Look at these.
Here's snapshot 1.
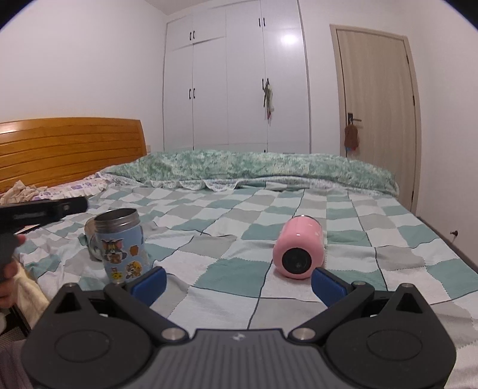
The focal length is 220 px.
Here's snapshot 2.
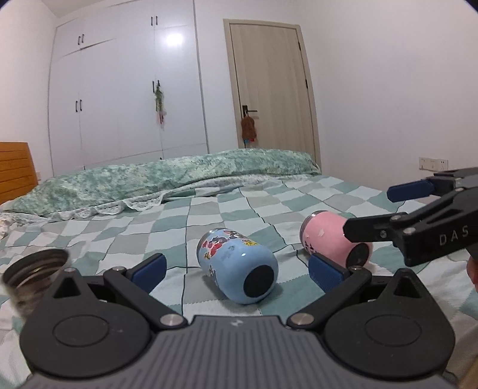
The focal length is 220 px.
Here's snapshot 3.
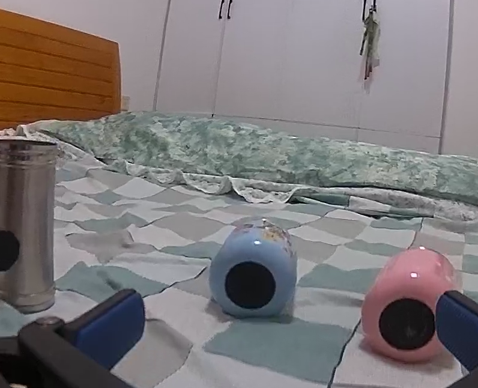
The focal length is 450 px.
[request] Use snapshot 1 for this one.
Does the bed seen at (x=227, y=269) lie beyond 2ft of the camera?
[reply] nope
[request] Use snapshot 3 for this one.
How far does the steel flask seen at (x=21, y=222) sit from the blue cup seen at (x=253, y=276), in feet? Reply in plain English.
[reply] About 0.7ft, straight-line.
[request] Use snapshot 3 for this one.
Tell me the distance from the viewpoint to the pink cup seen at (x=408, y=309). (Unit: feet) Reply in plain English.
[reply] It's 1.0ft away.
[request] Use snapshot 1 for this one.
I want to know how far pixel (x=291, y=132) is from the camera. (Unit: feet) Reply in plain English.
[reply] Maybe 6.7ft.
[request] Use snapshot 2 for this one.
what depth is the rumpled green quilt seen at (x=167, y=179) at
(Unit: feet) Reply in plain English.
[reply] Approximately 3.0ft.
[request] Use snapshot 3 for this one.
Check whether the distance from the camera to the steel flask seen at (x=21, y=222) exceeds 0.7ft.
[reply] yep
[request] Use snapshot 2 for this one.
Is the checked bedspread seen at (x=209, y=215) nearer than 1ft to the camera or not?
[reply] nope
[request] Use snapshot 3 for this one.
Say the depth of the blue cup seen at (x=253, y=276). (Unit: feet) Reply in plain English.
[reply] 1.3ft from the camera.
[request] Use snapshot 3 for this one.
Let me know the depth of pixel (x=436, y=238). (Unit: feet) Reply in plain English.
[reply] Pixel (x=436, y=238) sits about 2.5ft away.
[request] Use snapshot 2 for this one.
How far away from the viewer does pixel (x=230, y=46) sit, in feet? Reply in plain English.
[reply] Estimated at 6.2ft.
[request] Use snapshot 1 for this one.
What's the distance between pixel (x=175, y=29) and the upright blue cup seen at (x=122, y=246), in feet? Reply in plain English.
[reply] Just about 10.0ft.
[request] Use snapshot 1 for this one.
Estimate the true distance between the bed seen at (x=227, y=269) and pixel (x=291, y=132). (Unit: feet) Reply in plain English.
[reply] Around 6.5ft.
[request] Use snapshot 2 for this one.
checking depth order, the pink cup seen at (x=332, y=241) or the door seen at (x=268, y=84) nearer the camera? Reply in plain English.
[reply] The pink cup is nearer the lens.
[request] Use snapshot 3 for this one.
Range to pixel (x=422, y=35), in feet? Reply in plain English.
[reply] Pixel (x=422, y=35) sits about 6.6ft away.
